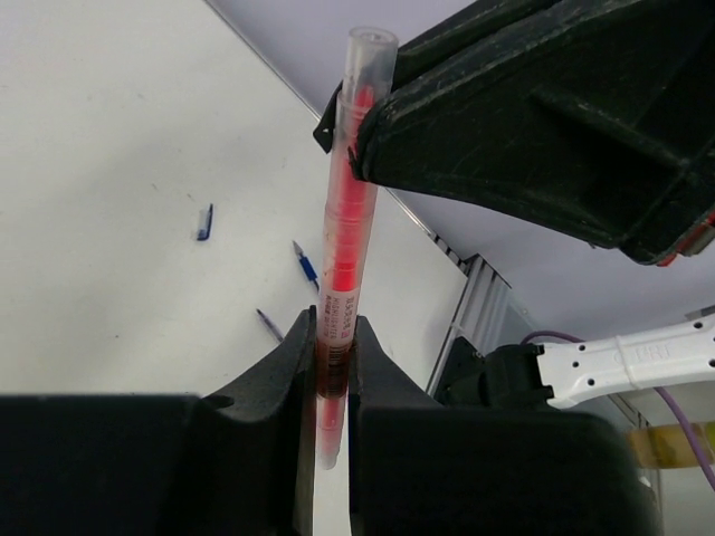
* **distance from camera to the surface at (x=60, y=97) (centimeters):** 43.3
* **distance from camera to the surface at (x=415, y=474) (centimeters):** 3.2
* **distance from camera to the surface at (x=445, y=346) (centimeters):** 63.0
